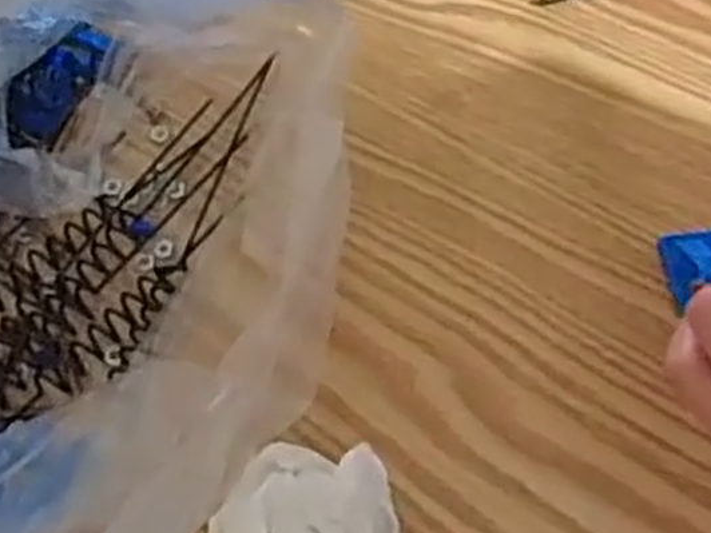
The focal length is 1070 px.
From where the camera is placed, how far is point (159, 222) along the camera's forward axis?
1.272 ft

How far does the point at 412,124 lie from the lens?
41.2 centimetres

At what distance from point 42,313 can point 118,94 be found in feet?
0.30

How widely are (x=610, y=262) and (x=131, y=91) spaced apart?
0.19 metres

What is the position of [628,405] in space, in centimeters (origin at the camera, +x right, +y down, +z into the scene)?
(8.8, 4.4, 37.4)

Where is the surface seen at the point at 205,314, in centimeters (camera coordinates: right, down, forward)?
(-5.3, 1.6, 37.0)

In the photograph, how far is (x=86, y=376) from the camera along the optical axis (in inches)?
14.12

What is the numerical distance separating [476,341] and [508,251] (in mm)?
36

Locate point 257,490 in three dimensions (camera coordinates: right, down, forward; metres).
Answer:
(-0.031, 0.067, 0.330)

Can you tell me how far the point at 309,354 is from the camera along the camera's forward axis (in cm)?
37.2

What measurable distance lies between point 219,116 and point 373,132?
0.06 meters

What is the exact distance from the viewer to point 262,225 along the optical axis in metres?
0.39

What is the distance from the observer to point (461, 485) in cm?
36.0

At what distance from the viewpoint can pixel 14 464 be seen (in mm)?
328

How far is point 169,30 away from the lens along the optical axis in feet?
1.34

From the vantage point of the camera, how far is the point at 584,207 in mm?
402

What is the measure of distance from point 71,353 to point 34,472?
0.155 feet
